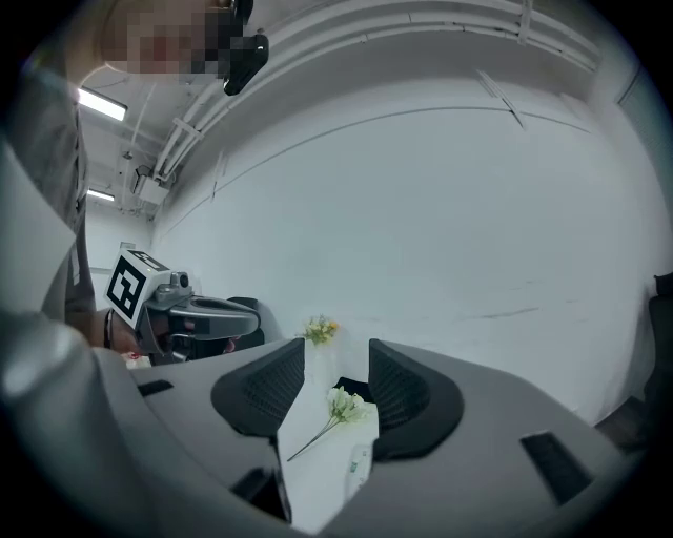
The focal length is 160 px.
For this image, determine the depth of the spot at pixel 287,205. -> Looks like 85.1 cm.
Between the spot at pixel 216,225 and the spot at pixel 194,307, which is at greater depth? -> the spot at pixel 216,225
How far are the spot at pixel 394,219 and the spot at pixel 280,206 from each other? -> Best guess: 64.4 cm.
I'd like the distance from the camera to the spot at pixel 351,316. -> 65.7 cm from the camera.
I need to know which is nearer the camera, the spot at pixel 394,219 or the spot at pixel 280,206. -> The spot at pixel 394,219, I think.
